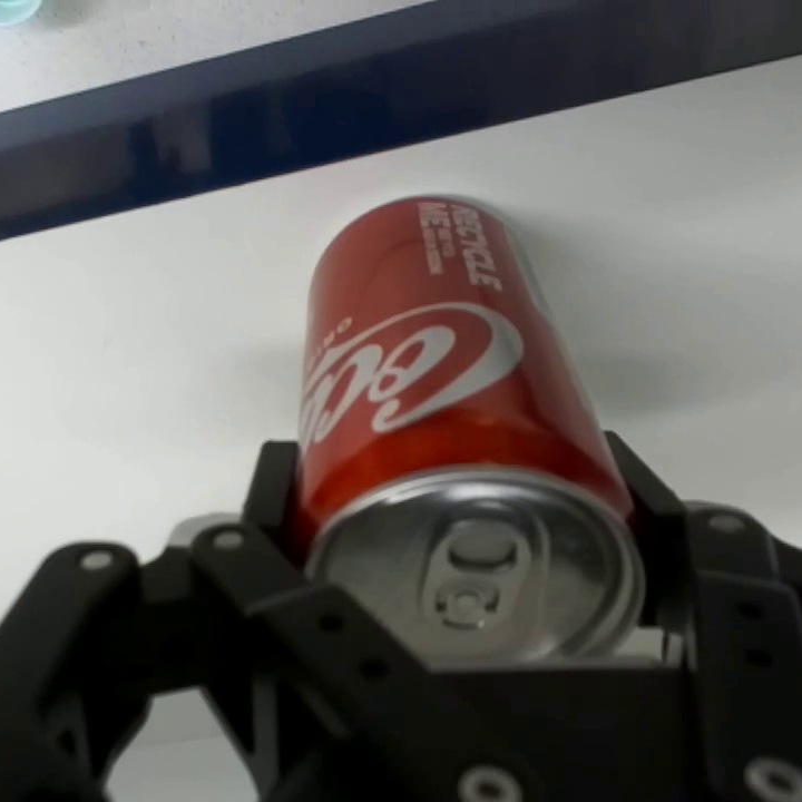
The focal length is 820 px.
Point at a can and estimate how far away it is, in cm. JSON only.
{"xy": [460, 499], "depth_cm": 12.8}
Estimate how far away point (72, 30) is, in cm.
80.5
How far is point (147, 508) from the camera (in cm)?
27.3
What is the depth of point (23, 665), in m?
0.096
